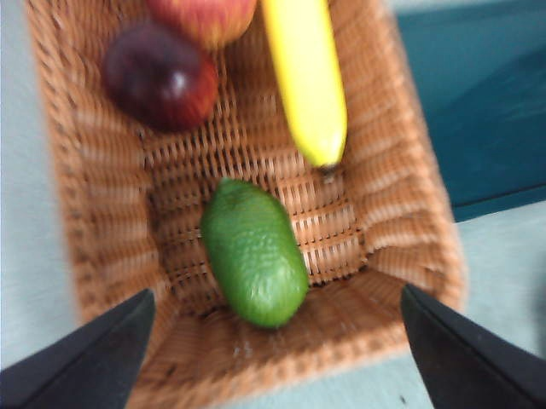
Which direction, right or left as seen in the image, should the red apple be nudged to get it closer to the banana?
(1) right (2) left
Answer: 1
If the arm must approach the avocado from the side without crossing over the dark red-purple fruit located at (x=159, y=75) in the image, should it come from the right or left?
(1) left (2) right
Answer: 2
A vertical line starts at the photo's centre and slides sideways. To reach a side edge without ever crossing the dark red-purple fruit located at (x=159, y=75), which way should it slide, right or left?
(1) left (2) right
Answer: 2
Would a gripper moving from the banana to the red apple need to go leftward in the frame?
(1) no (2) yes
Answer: 2
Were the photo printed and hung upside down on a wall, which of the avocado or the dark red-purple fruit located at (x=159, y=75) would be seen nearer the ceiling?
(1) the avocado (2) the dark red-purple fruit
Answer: 1
